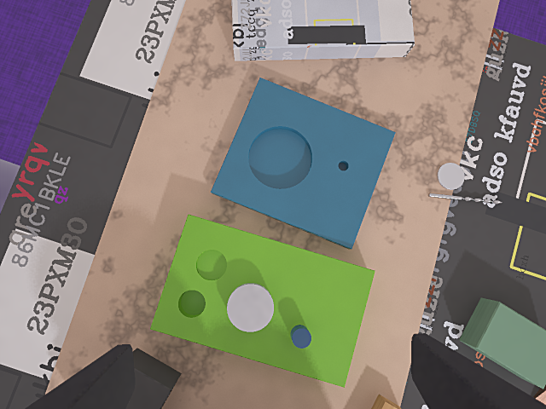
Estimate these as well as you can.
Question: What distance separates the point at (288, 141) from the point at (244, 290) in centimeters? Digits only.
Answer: 12.2

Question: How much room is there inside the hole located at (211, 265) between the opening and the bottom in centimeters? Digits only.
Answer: 0.4

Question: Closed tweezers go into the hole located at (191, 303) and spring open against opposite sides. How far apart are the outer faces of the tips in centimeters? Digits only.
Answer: 1.9

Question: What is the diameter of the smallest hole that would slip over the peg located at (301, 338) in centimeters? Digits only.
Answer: 1.3

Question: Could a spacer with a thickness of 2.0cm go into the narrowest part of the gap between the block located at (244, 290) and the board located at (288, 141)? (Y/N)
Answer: N

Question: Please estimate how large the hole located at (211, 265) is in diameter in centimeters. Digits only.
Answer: 2.2

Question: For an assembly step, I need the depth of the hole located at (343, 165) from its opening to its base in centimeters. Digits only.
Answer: 0.7

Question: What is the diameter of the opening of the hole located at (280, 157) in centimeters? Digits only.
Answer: 5.0

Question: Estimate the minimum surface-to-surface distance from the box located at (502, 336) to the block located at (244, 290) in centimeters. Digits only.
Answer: 8.3

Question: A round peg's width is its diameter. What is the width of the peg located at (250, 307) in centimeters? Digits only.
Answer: 3.2

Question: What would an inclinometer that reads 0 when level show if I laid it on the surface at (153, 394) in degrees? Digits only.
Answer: 0

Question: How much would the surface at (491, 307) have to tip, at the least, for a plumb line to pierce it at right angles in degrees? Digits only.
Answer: 89

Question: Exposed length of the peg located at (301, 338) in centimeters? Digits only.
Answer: 1.2

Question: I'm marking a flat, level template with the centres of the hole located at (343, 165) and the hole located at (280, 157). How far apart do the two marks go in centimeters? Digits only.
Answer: 4.9

